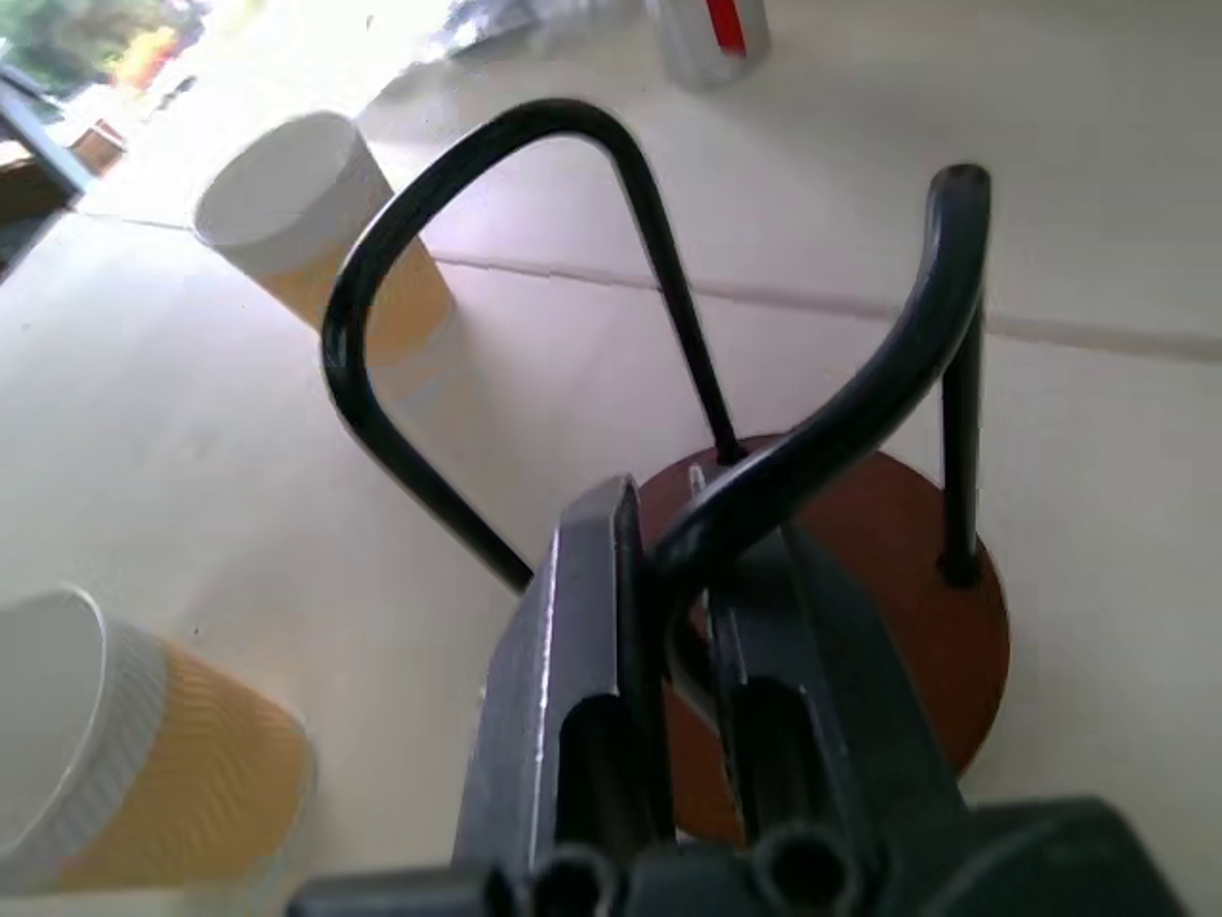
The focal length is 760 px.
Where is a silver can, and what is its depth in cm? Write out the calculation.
Location: (715, 39)
Endpoints: (661, 44), (770, 44)
Apparent span = 770 − 661 = 109 px
Actual span ≈ 5.1 cm
Depth = focal length × actual span / apparent span = 760 × 5.1 / 109 = 35.6 cm
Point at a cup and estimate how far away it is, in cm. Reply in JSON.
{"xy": [149, 774], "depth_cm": 17.9}
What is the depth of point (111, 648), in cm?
17.2
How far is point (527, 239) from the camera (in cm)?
32.5
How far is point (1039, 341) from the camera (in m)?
0.22
